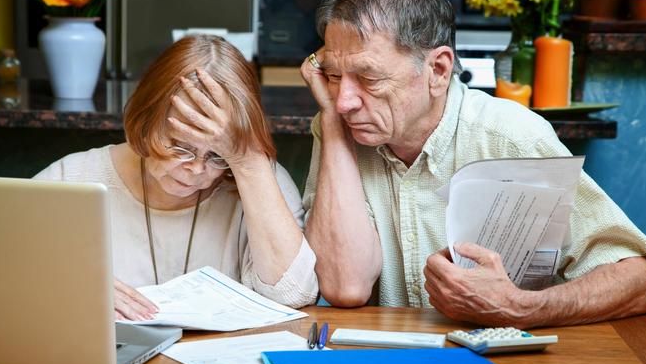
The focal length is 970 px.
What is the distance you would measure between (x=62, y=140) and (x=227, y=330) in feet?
4.62

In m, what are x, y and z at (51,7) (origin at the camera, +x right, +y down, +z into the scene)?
(-0.82, -0.53, 2.92)

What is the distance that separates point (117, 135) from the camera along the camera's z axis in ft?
8.78

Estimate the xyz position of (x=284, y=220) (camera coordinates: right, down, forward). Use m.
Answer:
(-0.07, 0.07, 1.73)

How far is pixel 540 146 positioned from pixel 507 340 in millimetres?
441

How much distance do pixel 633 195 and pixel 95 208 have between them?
1.95 meters

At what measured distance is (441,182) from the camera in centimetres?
182

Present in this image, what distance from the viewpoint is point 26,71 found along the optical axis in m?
5.20

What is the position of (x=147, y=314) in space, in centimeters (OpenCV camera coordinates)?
(-28, 21, 153)

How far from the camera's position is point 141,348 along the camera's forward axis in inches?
54.8

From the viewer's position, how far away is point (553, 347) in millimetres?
1484

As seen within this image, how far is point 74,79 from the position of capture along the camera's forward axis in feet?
9.65

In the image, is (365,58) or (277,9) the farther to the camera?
(277,9)

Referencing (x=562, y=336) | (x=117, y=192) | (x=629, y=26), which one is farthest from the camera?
(x=629, y=26)

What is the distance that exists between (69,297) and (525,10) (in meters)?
1.81

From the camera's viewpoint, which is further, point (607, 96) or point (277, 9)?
point (277, 9)

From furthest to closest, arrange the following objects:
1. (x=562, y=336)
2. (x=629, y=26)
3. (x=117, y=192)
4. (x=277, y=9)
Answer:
(x=277, y=9), (x=629, y=26), (x=117, y=192), (x=562, y=336)

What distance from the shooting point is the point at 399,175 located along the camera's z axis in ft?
6.08

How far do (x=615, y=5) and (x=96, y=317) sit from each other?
2.02 metres

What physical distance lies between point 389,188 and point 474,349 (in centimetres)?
51

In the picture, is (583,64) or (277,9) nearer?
(583,64)

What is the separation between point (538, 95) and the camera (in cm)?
261

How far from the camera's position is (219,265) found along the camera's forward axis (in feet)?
6.15
